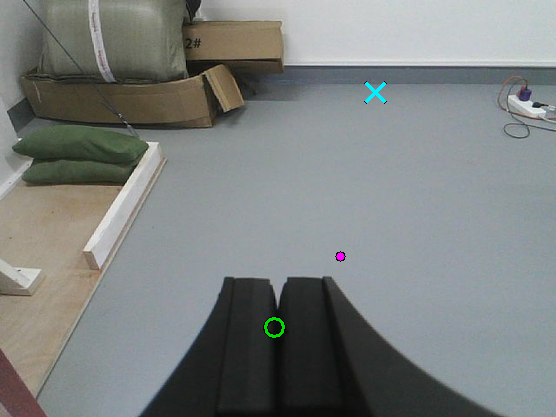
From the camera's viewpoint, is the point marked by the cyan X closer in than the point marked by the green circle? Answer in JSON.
{"value": false}

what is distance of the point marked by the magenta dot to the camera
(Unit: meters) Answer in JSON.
{"value_m": 1.40}

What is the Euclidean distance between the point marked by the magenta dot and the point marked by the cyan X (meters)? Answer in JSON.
{"value_m": 1.34}

